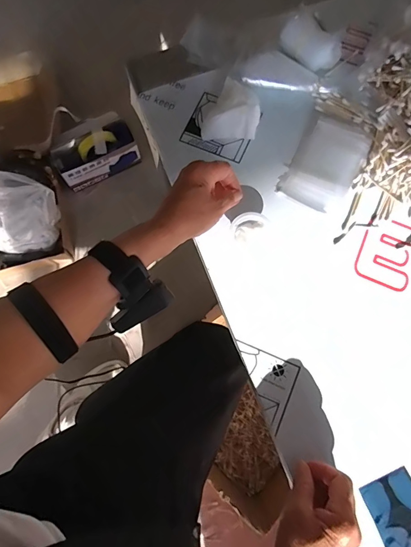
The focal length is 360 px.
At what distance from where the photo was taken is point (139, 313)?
0.380m

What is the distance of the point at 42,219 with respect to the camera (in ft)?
2.631

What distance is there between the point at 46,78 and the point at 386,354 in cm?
116.1

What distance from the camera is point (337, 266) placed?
0.459m

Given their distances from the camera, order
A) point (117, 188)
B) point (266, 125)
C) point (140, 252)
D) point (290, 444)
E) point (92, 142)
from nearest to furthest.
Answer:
point (140, 252), point (290, 444), point (266, 125), point (92, 142), point (117, 188)

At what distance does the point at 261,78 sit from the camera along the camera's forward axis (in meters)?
0.518

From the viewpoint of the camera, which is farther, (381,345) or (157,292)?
(381,345)

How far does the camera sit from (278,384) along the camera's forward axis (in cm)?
42.7

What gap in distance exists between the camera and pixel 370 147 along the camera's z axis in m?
0.487

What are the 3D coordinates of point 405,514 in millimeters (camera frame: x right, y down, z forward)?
(219, 264, 393)

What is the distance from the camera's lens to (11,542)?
280 mm

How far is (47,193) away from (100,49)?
2.532 ft

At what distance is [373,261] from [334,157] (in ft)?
0.497

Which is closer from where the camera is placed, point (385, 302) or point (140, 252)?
point (140, 252)

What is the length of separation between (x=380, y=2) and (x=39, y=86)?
92.9 centimetres

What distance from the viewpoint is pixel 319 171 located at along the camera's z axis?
1.592 feet

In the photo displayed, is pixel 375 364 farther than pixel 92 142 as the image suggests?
No

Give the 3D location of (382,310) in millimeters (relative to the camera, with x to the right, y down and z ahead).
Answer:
(222, 47, 448)

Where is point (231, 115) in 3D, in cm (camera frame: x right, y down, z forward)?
(3.4, -21.0, 47.1)

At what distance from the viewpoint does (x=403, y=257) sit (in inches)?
18.17

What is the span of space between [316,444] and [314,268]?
0.207m

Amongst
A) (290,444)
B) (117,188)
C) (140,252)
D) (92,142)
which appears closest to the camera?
(140,252)

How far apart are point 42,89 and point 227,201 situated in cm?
95.7
